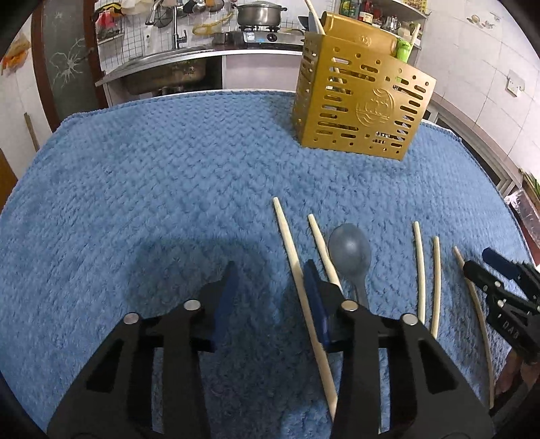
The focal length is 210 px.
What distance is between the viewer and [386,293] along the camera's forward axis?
12.8cm

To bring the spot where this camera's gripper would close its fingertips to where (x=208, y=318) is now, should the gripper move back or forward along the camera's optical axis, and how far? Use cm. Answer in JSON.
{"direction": "back", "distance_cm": 6.1}

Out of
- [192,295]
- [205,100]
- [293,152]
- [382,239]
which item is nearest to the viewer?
[192,295]

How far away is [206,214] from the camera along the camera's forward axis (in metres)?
0.16

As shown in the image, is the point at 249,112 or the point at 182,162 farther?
the point at 249,112

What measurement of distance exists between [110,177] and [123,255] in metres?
0.10

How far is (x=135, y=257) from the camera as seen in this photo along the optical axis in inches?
5.04

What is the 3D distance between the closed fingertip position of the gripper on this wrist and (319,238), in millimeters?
45

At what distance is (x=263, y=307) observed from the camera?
118mm

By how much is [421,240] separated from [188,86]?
1234 mm

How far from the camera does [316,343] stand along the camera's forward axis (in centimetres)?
10.4

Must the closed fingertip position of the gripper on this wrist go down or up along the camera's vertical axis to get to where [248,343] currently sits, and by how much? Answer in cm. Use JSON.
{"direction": "down", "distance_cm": 3.9}

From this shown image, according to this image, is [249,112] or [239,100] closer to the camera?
[249,112]

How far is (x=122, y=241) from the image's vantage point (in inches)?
5.28

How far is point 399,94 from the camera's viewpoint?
16.7cm

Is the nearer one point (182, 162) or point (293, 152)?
point (182, 162)

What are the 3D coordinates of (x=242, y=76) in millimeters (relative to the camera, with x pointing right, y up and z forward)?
(-135, 706, 882)

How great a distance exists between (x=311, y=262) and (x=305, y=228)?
0.05 m

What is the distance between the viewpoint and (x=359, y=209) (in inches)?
6.89

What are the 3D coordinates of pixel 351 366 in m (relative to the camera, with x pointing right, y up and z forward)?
(0.024, -0.044, 0.046)

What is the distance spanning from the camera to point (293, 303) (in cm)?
12.1

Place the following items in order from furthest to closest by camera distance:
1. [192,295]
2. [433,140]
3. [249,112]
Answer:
[433,140], [249,112], [192,295]

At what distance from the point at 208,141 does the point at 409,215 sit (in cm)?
23.1

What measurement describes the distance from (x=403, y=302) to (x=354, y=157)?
0.553ft

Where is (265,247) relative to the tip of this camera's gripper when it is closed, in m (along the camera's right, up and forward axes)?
(-0.002, 0.013, 0.014)

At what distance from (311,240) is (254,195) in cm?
6.0

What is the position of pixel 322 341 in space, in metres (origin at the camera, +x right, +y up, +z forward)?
(0.020, -0.047, 0.066)
